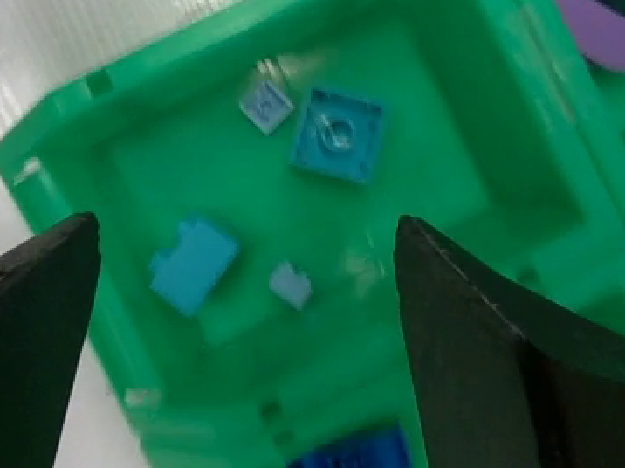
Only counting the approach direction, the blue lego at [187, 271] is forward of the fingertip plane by 1.8 inches.
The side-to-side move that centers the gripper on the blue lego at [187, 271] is 1.0 inches to the left.
